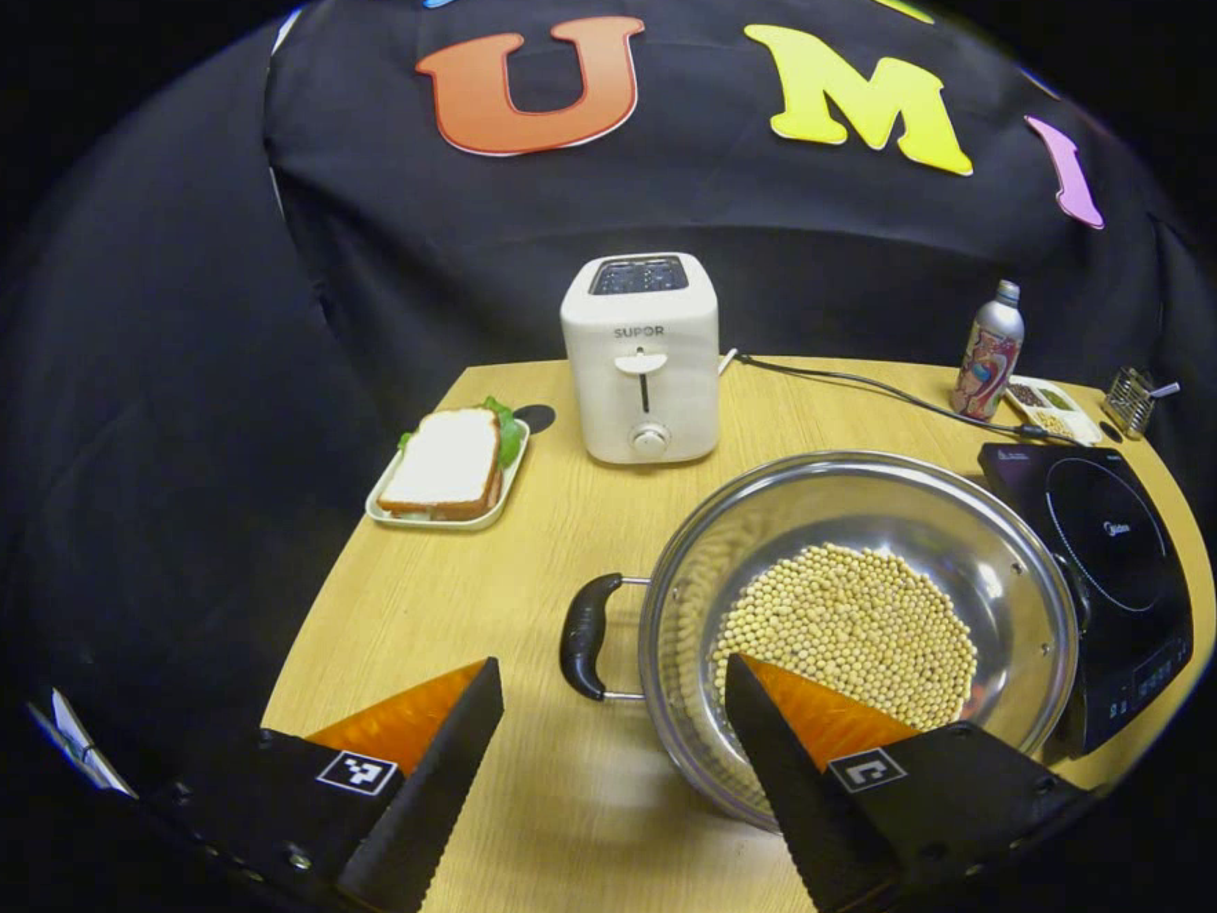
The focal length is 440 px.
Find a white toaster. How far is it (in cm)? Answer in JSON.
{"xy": [640, 301], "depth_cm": 28.3}
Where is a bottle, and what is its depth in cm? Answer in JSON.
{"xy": [976, 388], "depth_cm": 34.0}
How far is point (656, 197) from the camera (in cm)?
47.2
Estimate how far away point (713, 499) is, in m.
0.230
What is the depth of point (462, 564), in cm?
27.9
